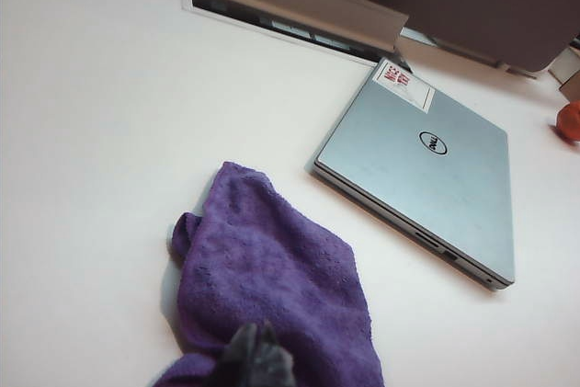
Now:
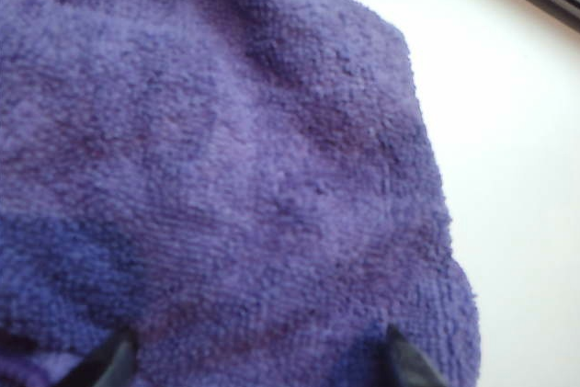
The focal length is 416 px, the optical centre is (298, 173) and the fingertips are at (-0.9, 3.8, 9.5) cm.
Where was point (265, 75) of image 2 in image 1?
[298, 258]
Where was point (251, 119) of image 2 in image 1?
[294, 272]
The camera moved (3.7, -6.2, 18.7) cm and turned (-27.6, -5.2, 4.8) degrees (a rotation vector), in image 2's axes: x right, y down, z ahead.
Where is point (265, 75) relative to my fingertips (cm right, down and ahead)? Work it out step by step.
In image 1: (298, 258)
Lens distortion: small
Corrected for the turn = (298, 258) rotated by (27.6, 5.2, -4.8) degrees = (336, 51)
Disparity in x = 336 - 265 = 71 px
Pixels from centre = 336 - 298 = 38 px
Depth = (focal length * move right - pixels from centre * move ahead) / disparity = (416 * 3.7 - 38 * 18.7) / 71 = (1539.2 - 710.6) / 71 = 828.6 / 71 = 11.7 cm
Right of the camera = (x - centre x) * depth / focal length = (265 - 298) * 11.7 / 416 = -0.9 cm
Down from the camera = (y - centre y) * depth / focal length = (75 - 173) * 11.7 / 416 = -2.8 cm
Offset = (right, down, depth) - fingertips = (-0.9, -2.8, 11.7) - (-0.9, 3.8, 9.5) = (0.0, -6.6, 2.2) cm
Between the fingers? no
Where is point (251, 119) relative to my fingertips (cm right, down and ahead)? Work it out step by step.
In image 1: (294, 272)
Lens distortion: small
Corrected for the turn = (294, 272) rotated by (27.6, 5.2, -4.8) degrees = (332, 66)
Disparity in x = 332 - 251 = 81 px
Pixels from centre = 332 - 298 = 34 px
Depth = (focal length * move right - pixels from centre * move ahead) / disparity = (416 * 3.7 - 34 * 18.7) / 81 = (1539.2 - 635.8) / 81 = 903.4 / 81 = 11.2 cm
Right of the camera = (x - centre x) * depth / focal length = (251 - 298) * 11.2 / 416 = -1.3 cm
Down from the camera = (y - centre y) * depth / focal length = (119 - 173) * 11.2 / 416 = -1.5 cm
Offset = (right, down, depth) - fingertips = (-1.3, -1.5, 11.2) - (-0.9, 3.8, 9.5) = (-0.4, -5.3, 1.7) cm
Between the fingers? no
